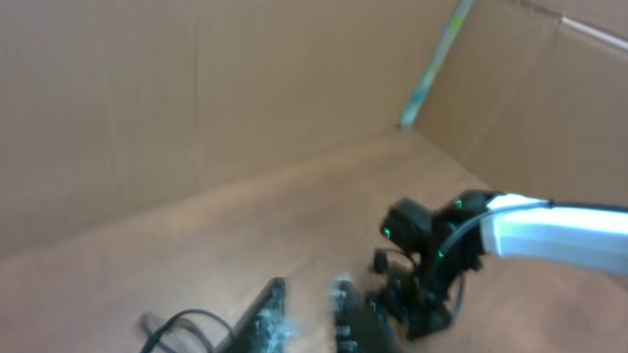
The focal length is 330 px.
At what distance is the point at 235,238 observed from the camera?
64.8cm

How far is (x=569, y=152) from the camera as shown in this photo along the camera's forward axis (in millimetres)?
796

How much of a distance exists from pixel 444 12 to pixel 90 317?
996 millimetres

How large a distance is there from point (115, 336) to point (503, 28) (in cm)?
105.3

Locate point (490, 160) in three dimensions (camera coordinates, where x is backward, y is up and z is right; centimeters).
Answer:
(-95.0, 4.7, 51.3)

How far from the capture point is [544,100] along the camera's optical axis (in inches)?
31.87

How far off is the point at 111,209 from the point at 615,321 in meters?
1.058

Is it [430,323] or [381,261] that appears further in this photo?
[381,261]

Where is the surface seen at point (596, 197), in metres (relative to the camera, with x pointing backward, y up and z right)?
(-0.779, -0.051, 0.675)

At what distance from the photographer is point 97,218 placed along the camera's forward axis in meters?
0.584

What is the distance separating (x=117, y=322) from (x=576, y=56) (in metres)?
1.049

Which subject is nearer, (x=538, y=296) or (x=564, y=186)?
(x=538, y=296)

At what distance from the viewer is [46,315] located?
478 mm

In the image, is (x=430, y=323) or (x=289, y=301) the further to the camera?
(x=289, y=301)

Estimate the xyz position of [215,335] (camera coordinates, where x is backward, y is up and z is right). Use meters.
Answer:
(-0.509, -0.248, -0.153)

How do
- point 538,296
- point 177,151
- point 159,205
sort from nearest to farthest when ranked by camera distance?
point 177,151
point 159,205
point 538,296

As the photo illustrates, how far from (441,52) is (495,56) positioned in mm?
148

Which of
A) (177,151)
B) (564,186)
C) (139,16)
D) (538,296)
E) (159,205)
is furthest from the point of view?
(564,186)

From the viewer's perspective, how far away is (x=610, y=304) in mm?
738

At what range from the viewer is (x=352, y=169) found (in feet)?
2.915

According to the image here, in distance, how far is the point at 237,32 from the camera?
1.708ft

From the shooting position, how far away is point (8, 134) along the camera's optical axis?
41.5 cm

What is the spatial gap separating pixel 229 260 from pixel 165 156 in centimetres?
22.2
